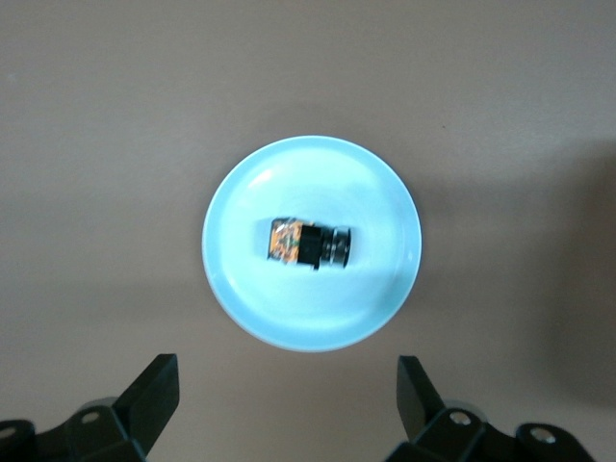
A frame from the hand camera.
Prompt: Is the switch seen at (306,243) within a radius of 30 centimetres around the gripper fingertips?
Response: Yes.

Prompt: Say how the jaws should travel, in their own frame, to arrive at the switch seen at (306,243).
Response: Right 0.6 centimetres, up 4.3 centimetres, forward 14.4 centimetres.

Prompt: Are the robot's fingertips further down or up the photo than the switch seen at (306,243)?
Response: Down.

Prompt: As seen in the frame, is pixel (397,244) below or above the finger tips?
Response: Above.

